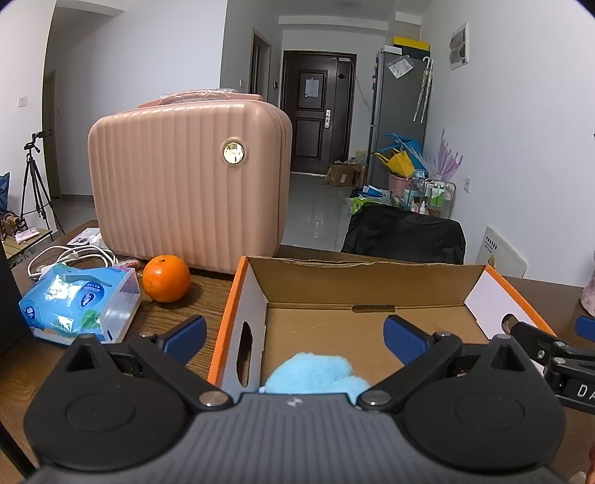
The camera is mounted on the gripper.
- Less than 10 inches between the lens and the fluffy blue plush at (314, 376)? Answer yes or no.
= Yes.
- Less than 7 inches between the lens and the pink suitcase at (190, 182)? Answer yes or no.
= No.
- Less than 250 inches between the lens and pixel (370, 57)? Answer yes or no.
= Yes.
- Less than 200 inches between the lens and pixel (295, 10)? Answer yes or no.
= Yes.
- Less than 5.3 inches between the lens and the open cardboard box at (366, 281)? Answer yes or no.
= No.
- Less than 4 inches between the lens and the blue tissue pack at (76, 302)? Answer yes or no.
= No.
